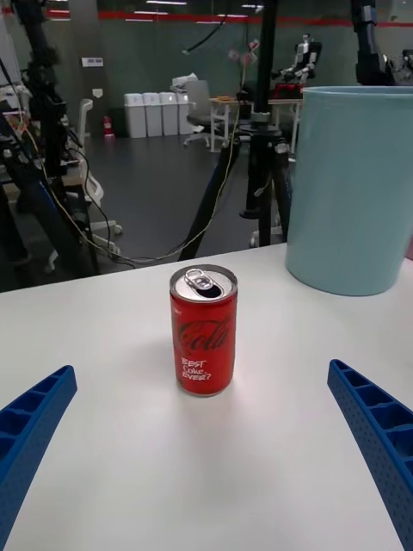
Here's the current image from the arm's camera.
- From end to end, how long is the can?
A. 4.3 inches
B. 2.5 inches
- A. 4.3 inches
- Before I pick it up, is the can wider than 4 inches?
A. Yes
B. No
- B. No
